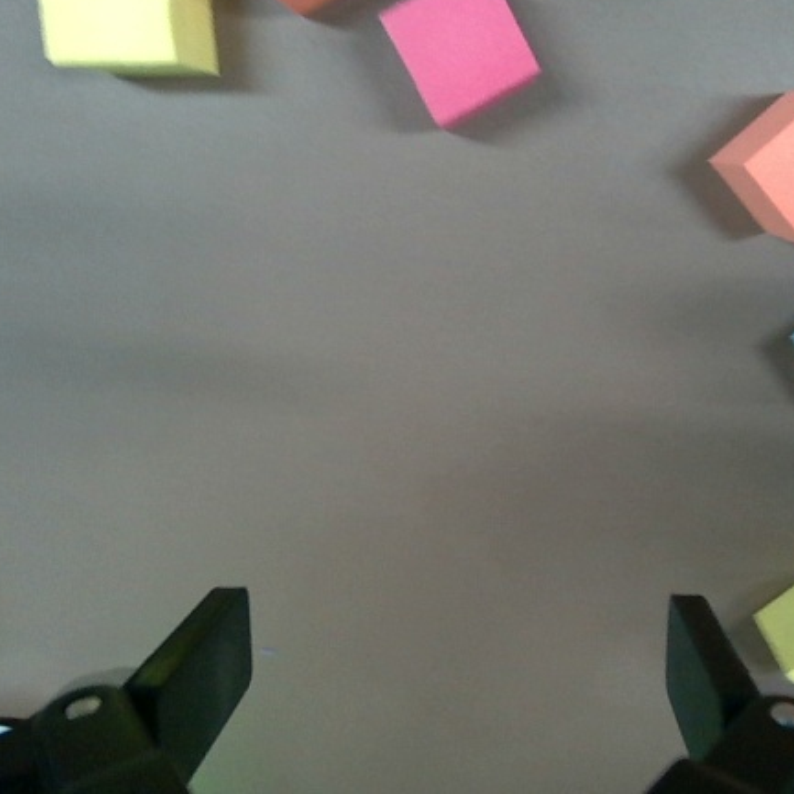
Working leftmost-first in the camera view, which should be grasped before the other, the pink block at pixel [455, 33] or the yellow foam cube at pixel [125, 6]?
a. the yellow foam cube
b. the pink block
a. the yellow foam cube
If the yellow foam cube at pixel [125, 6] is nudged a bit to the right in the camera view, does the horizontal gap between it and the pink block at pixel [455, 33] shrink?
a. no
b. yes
b. yes
